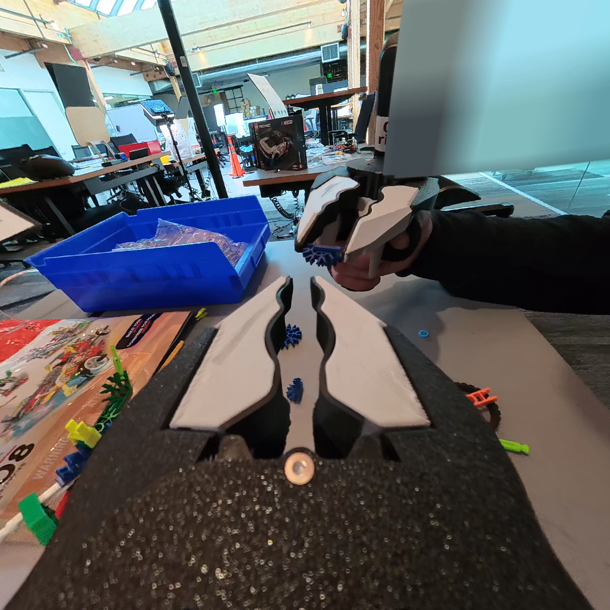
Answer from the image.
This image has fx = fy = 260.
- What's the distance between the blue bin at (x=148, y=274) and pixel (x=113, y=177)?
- ~2.36m
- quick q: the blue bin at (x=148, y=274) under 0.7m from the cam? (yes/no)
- Yes
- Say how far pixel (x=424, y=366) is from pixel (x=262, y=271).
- ~0.40m
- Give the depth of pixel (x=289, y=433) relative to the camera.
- ~0.22m
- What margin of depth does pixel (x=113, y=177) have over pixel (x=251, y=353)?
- ~1.96m
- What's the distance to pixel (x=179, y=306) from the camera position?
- ~0.39m
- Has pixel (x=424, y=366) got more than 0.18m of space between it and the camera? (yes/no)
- No
